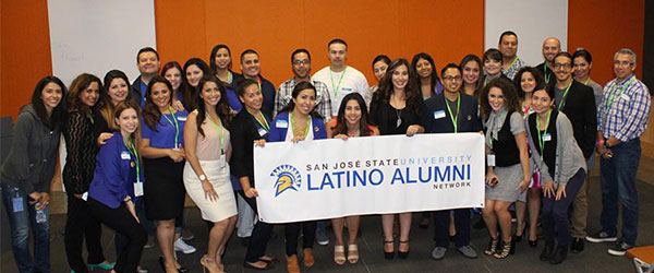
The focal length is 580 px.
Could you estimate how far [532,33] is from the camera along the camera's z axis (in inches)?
287

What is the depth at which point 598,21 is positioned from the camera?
7555 millimetres

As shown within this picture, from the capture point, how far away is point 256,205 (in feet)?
13.6

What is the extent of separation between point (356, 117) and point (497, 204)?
4.28 feet

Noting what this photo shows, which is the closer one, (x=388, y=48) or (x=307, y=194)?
(x=307, y=194)

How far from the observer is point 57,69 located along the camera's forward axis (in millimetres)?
6449

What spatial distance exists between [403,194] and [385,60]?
5.15 feet

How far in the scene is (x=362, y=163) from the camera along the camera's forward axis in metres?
4.22

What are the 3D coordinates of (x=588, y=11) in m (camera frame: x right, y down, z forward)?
(3.40, -1.62, 7.50)

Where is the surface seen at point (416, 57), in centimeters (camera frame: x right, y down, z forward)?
(77, -68, 495)

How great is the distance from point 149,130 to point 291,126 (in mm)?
986

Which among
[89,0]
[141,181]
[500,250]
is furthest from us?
[89,0]

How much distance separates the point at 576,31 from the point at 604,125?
327 cm

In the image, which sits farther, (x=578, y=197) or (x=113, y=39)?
(x=113, y=39)

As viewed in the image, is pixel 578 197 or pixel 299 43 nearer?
pixel 578 197

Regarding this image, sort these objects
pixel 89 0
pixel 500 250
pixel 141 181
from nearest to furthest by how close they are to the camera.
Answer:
pixel 141 181
pixel 500 250
pixel 89 0

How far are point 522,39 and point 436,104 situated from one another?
135 inches

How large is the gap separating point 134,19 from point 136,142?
3120 millimetres

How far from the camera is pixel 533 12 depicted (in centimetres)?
727

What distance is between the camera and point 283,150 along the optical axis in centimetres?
409

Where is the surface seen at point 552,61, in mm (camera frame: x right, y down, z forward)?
(2067, -686, 5293)

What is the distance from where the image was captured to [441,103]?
14.4 ft

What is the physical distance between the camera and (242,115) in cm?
409
